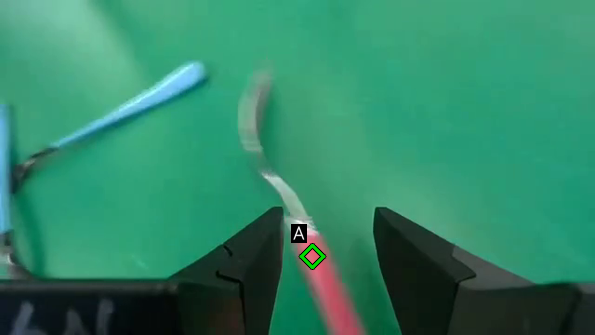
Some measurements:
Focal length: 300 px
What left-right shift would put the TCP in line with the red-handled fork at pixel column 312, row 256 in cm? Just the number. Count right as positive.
-0.7
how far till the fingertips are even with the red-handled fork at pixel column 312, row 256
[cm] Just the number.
1.2
